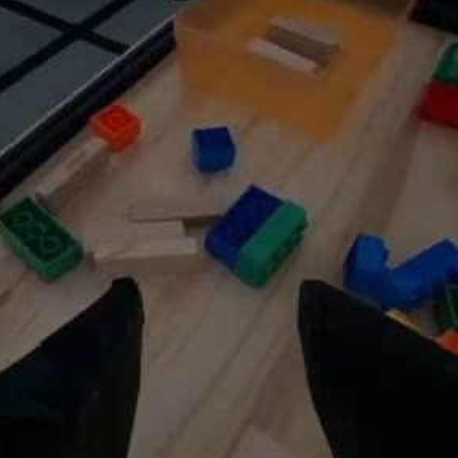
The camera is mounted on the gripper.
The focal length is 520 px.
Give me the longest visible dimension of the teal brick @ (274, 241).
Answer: 2.7 in.
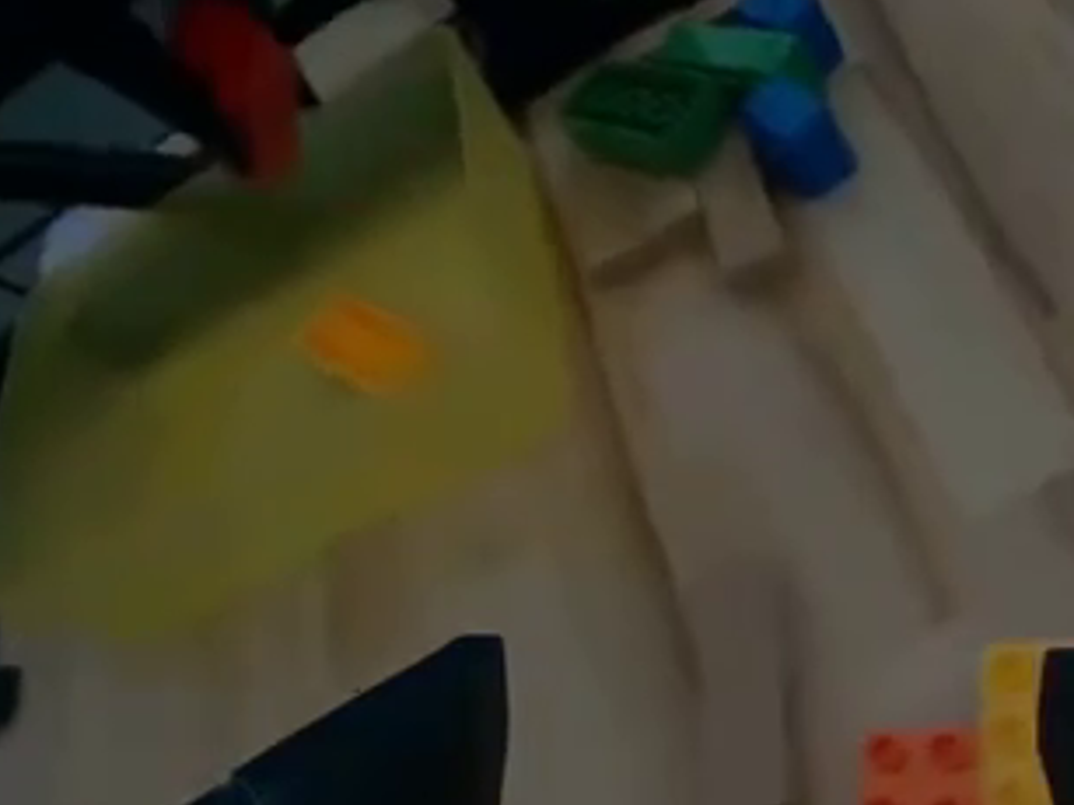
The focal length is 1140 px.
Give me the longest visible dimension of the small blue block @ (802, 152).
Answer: 1.7 in.
